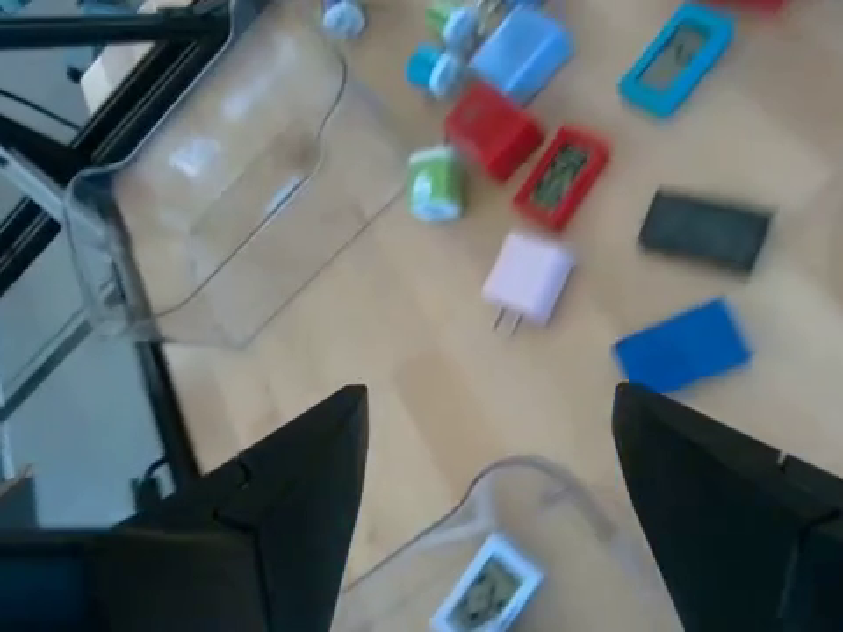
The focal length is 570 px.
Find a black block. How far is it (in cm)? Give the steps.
Location: (703, 229)
Opposite edges: (647, 216), (763, 245)
Apparent span = √((763 − 647)² + (245 − 216)²) = 120 px
Real span ≈ 6.2 cm
Depth = focal length × real span ÷ apparent span = 570 × 6.2 ÷ 120 = 29.4 cm
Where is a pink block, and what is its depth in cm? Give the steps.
Location: (529, 278)
Opposite edges: (512, 313), (545, 238)
Apparent span = √((545 − 512)² + (313 − 238)²) = 82 px
Real span ≈ 5.0 cm
Depth = focal length × real span ÷ apparent span = 570 × 5.0 ÷ 82 = 34.8 cm
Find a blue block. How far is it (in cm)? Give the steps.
Location: (684, 344)
Opposite edges: (625, 375), (737, 328)
Apparent span = √((737 − 625)² + (375 − 328)²) = 121 px
Real span ≈ 6.1 cm
Depth = focal length × real span ÷ apparent span = 570 × 6.1 ÷ 121 = 28.7 cm
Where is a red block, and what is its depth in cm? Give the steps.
Location: (494, 130)
Opposite edges: (467, 155), (514, 105)
Apparent span = √((514 − 467)² + (155 − 105)²) = 69 px
Real span ≈ 4.4 cm
Depth = focal length × real span ÷ apparent span = 570 × 4.4 ÷ 69 = 36.3 cm
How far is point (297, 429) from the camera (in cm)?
8.4
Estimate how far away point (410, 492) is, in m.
0.373
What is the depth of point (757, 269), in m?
0.307
